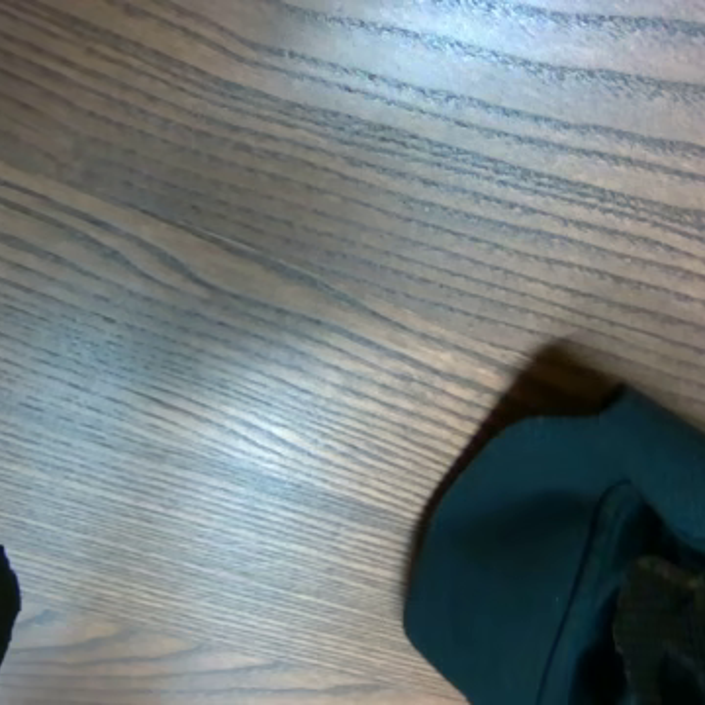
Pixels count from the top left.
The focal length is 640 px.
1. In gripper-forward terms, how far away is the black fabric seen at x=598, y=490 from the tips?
approximately 4.2 inches
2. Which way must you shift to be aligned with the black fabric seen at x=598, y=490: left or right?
right
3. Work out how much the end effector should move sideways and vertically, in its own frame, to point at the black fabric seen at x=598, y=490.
right: 3.8 inches, down: 2.7 inches
